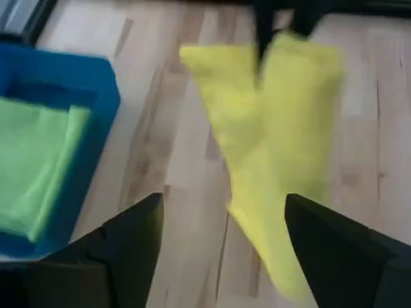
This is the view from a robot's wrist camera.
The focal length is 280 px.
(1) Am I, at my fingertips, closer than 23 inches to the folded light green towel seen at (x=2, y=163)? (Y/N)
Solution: Y
